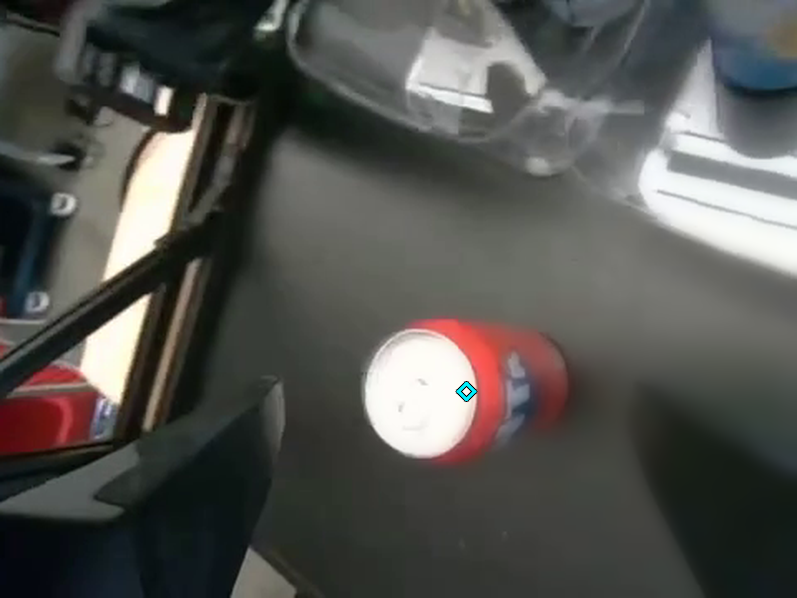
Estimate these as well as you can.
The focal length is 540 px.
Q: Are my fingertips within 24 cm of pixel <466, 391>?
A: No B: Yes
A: B: Yes
